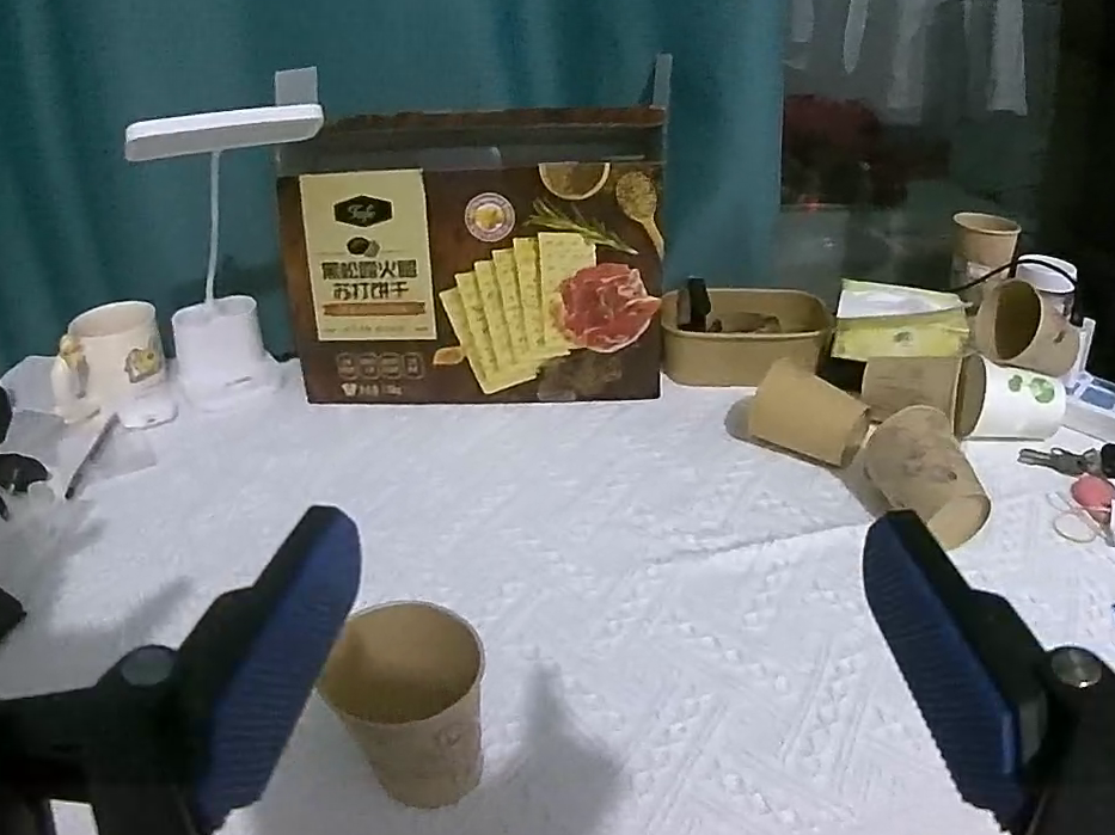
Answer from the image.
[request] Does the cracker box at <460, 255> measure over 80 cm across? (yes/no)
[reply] No
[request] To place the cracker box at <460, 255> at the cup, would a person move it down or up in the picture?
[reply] Down
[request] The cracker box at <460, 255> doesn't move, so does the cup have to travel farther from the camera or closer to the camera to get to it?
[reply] Farther
